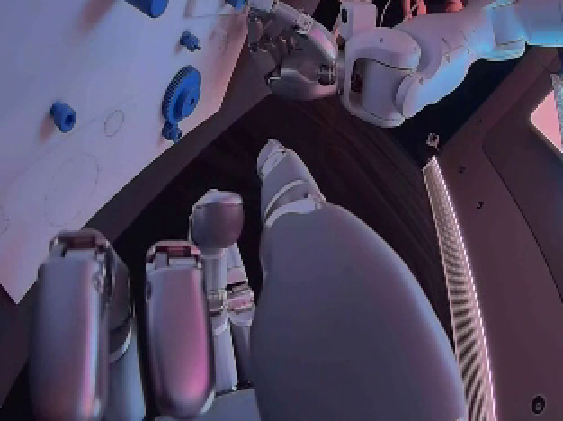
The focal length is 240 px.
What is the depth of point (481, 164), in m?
2.10
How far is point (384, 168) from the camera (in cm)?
197.0
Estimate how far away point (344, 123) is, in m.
1.82
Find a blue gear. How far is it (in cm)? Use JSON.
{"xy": [184, 92], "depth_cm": 25.2}
